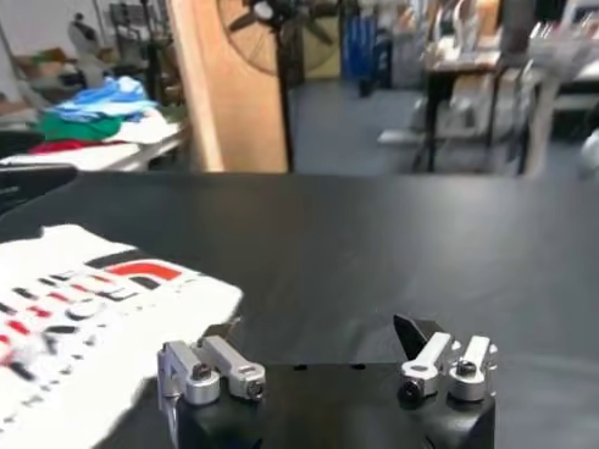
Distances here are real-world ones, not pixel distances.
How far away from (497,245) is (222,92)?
178.1 centimetres

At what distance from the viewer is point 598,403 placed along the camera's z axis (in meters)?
0.259

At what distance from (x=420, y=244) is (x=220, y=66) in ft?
5.698

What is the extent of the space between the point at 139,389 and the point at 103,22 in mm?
5111

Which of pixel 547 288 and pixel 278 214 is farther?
pixel 278 214

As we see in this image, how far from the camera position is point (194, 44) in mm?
1229

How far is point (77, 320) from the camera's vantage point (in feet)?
1.172

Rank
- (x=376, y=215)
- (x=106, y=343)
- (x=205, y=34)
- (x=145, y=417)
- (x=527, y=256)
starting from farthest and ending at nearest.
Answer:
(x=205, y=34) → (x=376, y=215) → (x=527, y=256) → (x=106, y=343) → (x=145, y=417)

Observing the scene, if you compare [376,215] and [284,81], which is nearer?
[376,215]

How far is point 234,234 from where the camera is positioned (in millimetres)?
509

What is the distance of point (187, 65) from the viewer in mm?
1104

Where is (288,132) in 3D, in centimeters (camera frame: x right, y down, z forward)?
(-4.2, -35.5, 156.1)

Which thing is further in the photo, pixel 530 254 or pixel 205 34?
pixel 205 34

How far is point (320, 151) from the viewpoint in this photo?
3.604 metres

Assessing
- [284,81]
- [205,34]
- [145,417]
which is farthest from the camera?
[205,34]

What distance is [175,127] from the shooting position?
115.7cm

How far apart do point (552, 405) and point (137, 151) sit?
977 millimetres

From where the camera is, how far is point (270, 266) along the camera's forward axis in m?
0.437

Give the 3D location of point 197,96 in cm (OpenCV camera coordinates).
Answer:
(-30.4, -37.7, 119.7)

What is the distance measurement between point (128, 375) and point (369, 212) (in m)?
0.350

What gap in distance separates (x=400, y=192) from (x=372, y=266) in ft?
0.668

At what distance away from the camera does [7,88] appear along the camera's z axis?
3.562 metres

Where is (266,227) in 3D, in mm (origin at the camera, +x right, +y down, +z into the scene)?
(-42, 4, 520)
